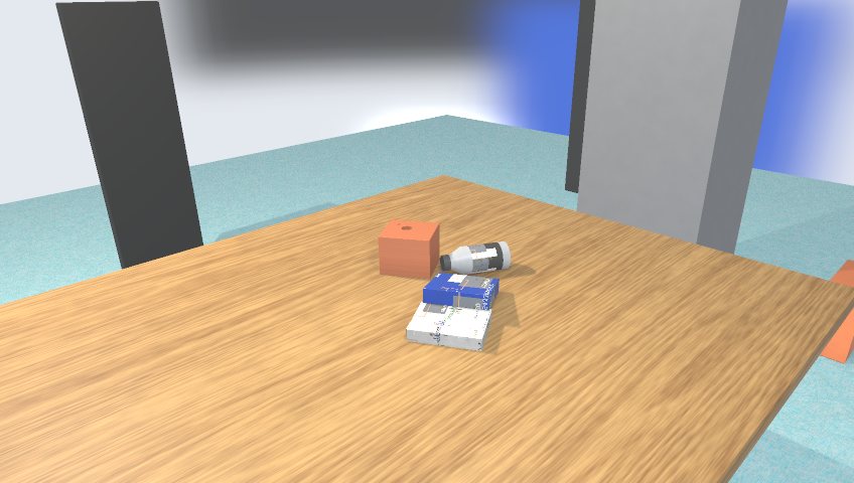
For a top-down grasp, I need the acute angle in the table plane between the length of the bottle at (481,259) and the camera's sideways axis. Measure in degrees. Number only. 15
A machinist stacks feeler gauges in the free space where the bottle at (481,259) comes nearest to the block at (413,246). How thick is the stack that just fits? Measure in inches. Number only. 0.5
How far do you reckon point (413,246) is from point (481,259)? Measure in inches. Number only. 5.1
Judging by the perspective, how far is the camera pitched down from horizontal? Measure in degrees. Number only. 23
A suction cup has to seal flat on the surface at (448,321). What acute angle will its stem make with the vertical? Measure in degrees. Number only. 0
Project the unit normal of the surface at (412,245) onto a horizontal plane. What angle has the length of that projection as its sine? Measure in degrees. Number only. 89
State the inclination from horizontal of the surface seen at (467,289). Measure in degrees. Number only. 10
